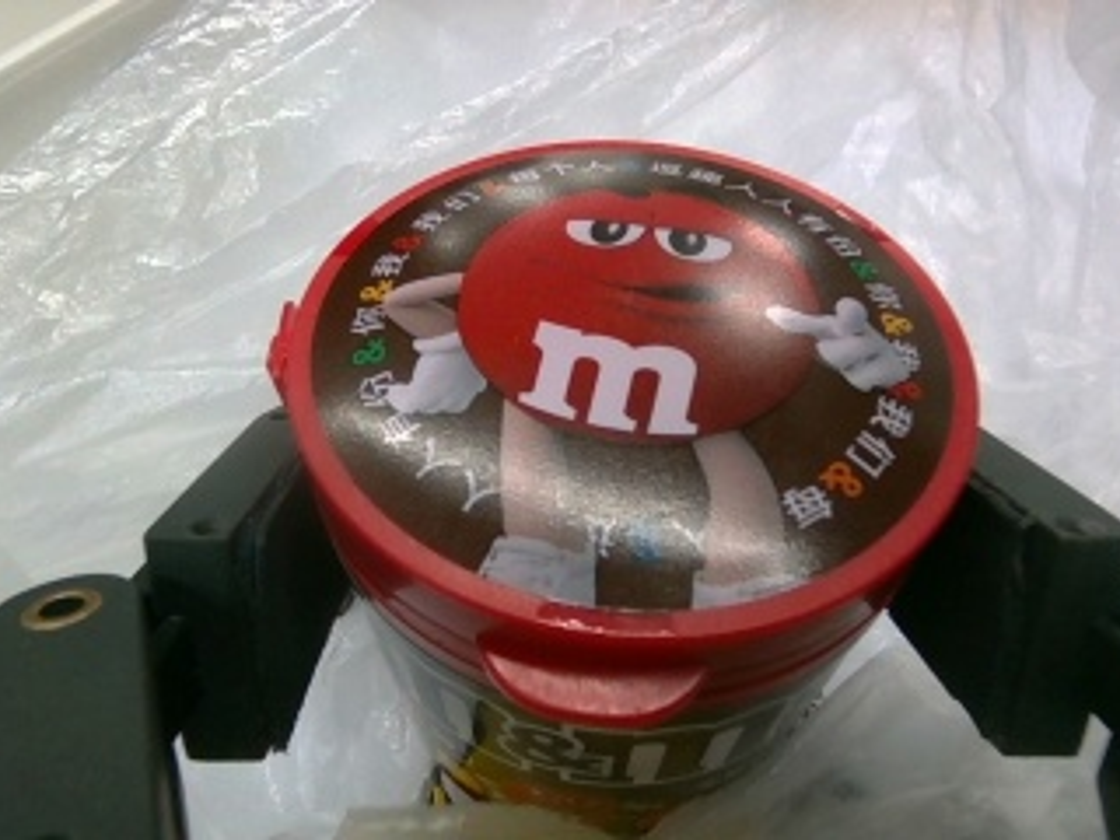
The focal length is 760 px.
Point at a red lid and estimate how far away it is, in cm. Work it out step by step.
Location: (621, 372)
Opposite edges: (330, 531), (948, 305)
Size in the image = sqrt((948 - 330)^2 + (531 - 305)^2) = 658 px
Real size ≈ 6.5 cm
Distance = focal length * real size / size in the image = 760 * 6.5 / 658 = 7.5 cm
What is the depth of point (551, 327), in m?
0.074
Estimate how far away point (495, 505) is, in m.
0.063
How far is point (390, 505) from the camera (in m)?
0.063
